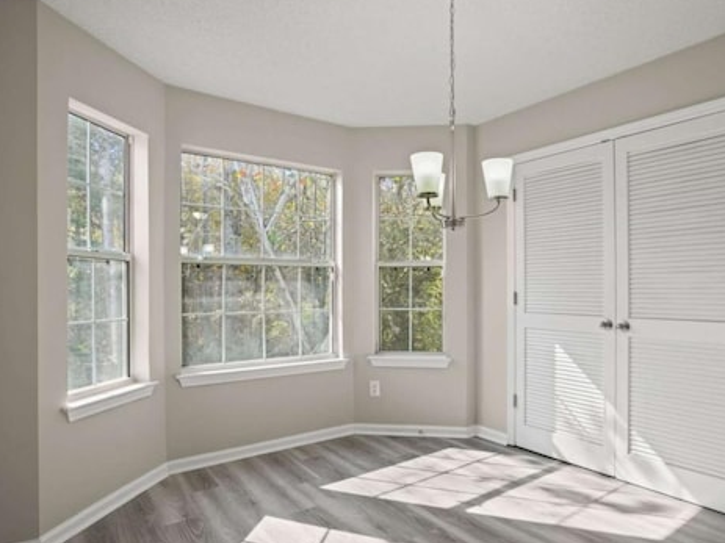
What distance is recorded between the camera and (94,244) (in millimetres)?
3178

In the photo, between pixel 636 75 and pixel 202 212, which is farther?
pixel 202 212

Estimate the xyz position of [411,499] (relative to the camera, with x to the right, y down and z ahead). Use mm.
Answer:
(284, 1320, 3009)

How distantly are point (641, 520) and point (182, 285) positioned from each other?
3.17 meters

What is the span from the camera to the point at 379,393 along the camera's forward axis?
4381 millimetres

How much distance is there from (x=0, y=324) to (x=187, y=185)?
1577 millimetres

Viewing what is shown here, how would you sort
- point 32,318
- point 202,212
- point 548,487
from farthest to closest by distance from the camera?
point 202,212 → point 548,487 → point 32,318

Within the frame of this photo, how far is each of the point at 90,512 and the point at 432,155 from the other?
2.55 metres

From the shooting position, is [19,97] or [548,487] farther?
[548,487]

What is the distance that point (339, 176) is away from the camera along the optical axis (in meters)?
4.42

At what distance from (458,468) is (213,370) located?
1833 mm

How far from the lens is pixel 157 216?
11.7 ft

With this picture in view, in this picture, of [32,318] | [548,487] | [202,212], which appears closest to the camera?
[32,318]

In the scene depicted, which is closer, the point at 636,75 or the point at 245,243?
the point at 636,75

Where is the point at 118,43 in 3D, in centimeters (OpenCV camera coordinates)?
(-133, -125, 310)

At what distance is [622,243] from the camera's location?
3.18m

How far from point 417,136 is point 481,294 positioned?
4.58 feet

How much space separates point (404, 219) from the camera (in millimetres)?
4421

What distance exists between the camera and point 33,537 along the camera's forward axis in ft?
8.48

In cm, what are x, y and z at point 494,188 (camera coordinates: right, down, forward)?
(60, -37, 235)

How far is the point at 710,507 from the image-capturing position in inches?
106

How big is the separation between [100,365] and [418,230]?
2465mm

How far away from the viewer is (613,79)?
3.26 meters
